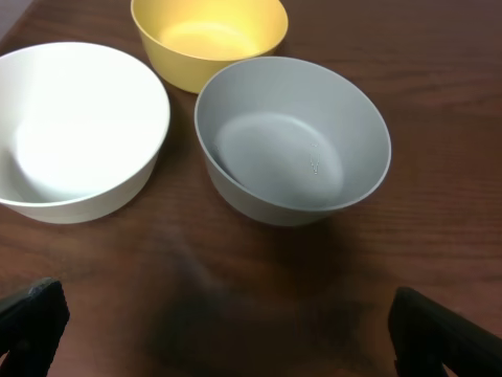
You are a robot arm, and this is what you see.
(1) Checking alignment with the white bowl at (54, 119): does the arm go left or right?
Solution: Left
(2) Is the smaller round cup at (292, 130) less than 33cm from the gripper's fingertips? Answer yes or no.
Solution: Yes
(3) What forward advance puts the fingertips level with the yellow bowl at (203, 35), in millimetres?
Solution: 267mm
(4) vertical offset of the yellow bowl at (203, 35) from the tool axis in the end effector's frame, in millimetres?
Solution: Up 69mm
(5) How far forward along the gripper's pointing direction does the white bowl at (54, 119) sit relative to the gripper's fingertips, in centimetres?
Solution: 15.7cm
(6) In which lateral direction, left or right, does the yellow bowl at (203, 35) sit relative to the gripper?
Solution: Left
